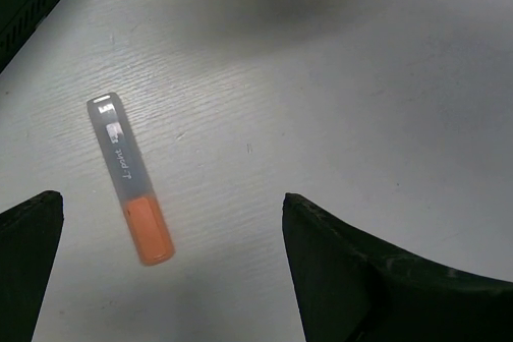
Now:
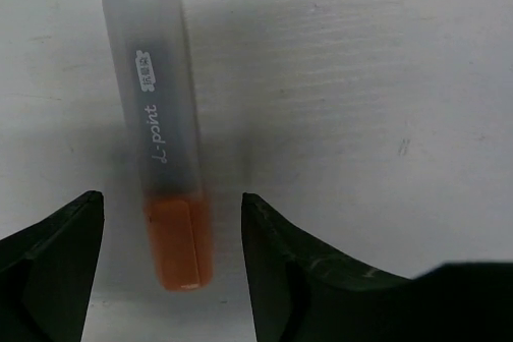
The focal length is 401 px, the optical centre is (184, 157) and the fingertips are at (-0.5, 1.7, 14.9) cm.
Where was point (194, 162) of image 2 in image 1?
[146, 178]
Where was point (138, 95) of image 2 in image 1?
[111, 145]
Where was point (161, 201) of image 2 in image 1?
[131, 200]
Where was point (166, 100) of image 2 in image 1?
[125, 145]
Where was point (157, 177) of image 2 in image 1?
[127, 188]
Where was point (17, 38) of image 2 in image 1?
[45, 138]
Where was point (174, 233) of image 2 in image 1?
[143, 219]
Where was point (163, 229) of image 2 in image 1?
[136, 218]
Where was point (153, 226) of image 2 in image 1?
[130, 218]
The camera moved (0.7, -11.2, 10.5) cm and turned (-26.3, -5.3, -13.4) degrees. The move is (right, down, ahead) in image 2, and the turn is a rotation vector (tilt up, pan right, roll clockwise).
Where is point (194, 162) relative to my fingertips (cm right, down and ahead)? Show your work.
Same point in image 1: (146, 178)
Lens distortion: small
With the camera's turn undone = (146, 178) rotated by (26.3, 5.3, 13.4) degrees = (201, -20)
Parallax in y = -20 - 162 = -182 px
Pixels from centre = -20 - 157 = -177 px
Depth = (focal length * move down - pixels from centre * move ahead) / parallax = (401 * (-11.2) - (-177) * 10.5) / (-182) = (-4491.2 - (-1858.5)) / (-182) = -2632.7 / (-182) = 14.5 cm
Right of the camera = (x - centre x) * depth / focal length = (194 - 184) * 14.5 / 401 = 0.4 cm
Down from the camera = (y - centre y) * depth / focal length = (162 - 157) * 14.5 / 401 = 0.2 cm
Offset = (right, down, depth) - fingertips = (0.4, 0.2, 14.5) - (-0.5, 1.7, 14.9) = (0.9, -1.5, -0.4) cm
If I closed now, would that point be between the fingertips? maybe
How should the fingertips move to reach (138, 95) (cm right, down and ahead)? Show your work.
Same point in image 1: (111, 145)
Lens distortion: small
With the camera's turn undone = (111, 145) rotated by (26.3, 5.3, 13.4) degrees = (171, -69)
Parallax in y = -69 - 95 = -164 px
Pixels from centre = -69 - 157 = -226 px
Depth = (focal length * move down - pixels from centre * move ahead) / parallax = (401 * (-11.2) - (-226) * 10.5) / (-164) = (-4491.2 - (-2373)) / (-164) = -2118.2 / (-164) = 12.9 cm
Right of the camera = (x - centre x) * depth / focal length = (138 - 184) * 12.9 / 401 = -1.5 cm
Down from the camera = (y - centre y) * depth / focal length = (95 - 157) * 12.9 / 401 = -2.0 cm
Offset = (right, down, depth) - fingertips = (-1.5, -2.0, 12.9) - (-0.5, 1.7, 14.9) = (-1.0, -3.7, -2.0) cm
If I closed now, would that point be between the fingertips? no
